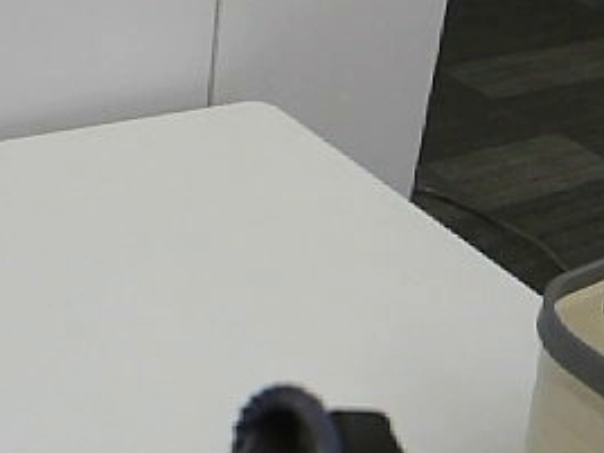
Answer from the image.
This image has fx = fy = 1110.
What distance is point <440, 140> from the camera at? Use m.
2.88
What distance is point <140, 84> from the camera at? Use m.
1.20
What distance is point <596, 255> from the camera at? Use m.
2.44
